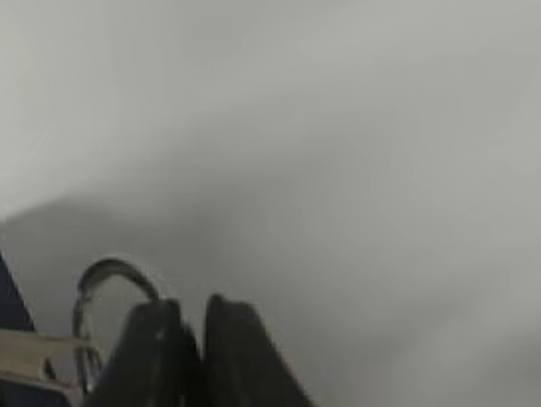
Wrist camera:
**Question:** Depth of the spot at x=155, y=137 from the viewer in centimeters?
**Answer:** 29.2 centimeters

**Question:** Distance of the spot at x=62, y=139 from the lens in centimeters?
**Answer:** 29.8 centimeters

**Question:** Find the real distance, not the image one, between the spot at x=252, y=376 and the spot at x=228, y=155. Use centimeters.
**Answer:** 18.9 centimeters

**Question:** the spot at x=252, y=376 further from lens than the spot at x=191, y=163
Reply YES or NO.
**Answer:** NO

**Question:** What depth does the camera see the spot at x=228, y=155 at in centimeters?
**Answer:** 28.5 centimeters

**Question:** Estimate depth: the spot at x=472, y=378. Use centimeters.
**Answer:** 25.0 centimeters

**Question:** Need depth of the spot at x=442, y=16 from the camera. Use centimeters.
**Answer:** 28.8 centimeters

